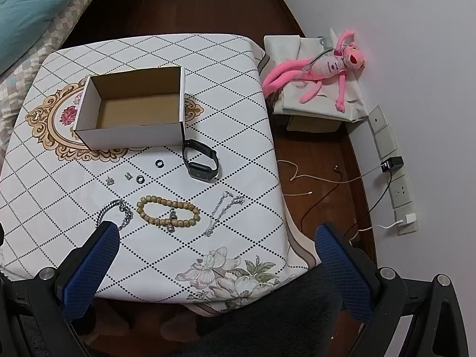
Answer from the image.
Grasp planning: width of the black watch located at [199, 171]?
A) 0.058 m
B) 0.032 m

A

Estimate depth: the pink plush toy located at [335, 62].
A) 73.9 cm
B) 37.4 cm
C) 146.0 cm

A

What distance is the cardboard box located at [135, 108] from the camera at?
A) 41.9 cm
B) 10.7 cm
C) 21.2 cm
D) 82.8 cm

A

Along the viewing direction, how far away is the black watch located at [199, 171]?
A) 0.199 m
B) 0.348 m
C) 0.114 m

B

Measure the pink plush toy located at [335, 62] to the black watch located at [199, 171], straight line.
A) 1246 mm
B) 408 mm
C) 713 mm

C

